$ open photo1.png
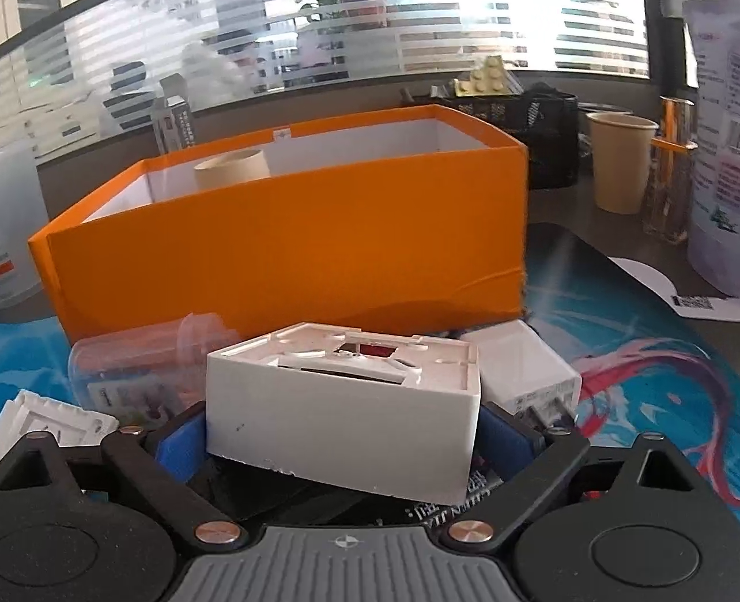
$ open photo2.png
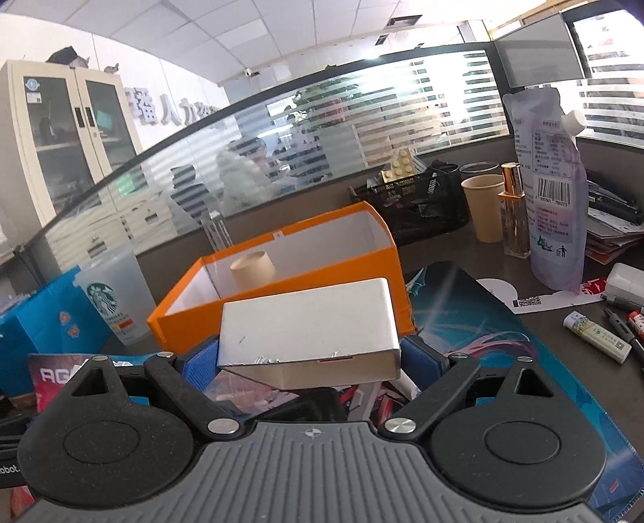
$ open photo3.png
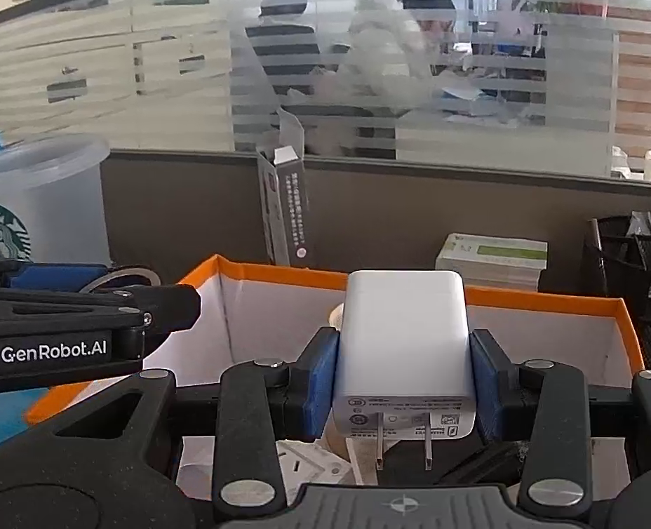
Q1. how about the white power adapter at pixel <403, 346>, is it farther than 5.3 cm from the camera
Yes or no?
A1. Yes

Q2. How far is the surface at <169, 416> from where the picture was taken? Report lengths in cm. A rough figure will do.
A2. 9 cm, roughly.

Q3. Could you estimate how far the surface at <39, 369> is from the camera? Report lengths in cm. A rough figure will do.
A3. That's 12 cm.

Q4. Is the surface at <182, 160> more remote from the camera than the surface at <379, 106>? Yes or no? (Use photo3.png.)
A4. Yes

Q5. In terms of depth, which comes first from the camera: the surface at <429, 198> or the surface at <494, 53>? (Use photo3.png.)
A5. It looks like the surface at <494, 53> is nearer.

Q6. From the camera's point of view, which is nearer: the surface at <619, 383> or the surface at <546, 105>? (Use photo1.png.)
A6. The surface at <619, 383> is closer.

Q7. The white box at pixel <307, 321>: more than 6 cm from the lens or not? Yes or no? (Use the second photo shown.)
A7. Yes

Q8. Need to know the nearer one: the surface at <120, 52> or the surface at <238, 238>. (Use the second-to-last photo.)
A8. That's the surface at <238, 238>.

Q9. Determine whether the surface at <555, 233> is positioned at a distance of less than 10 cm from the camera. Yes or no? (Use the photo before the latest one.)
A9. No

